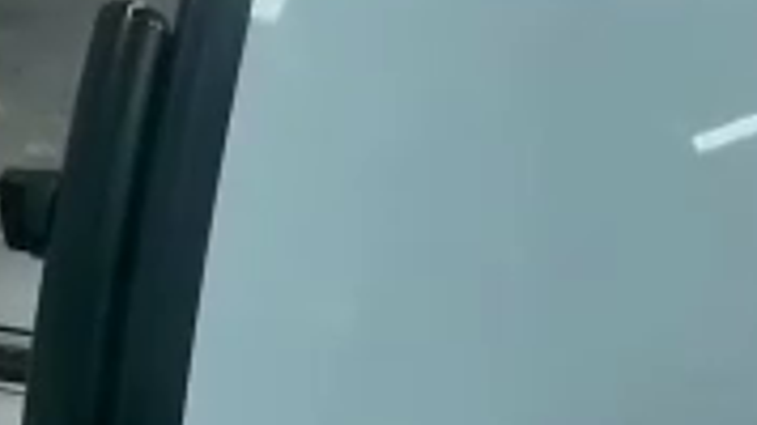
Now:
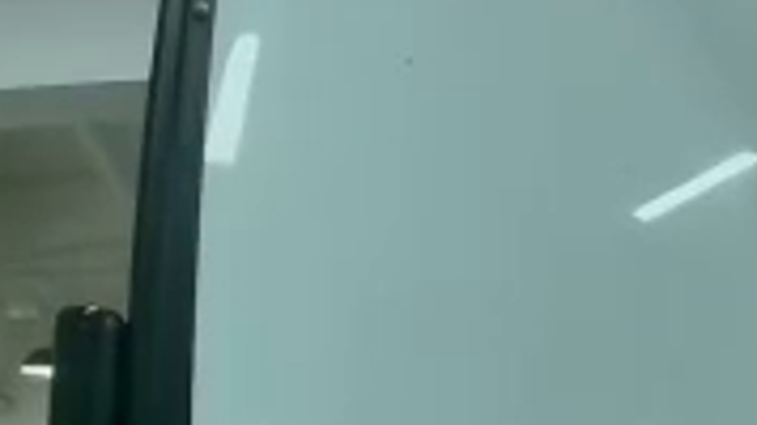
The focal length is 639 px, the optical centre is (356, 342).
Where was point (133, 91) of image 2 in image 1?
out of view
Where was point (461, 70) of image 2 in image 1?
out of view
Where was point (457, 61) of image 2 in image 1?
out of view
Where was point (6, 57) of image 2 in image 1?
out of view
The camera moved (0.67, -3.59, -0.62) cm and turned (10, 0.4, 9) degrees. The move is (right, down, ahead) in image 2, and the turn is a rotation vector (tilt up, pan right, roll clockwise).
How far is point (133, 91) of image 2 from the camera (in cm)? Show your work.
In image 1: out of view, so can't triangulate
Depth ≈ 157.0 cm
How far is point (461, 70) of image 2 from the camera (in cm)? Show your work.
In image 1: out of view, so can't triangulate
Depth ≈ 22.8 cm
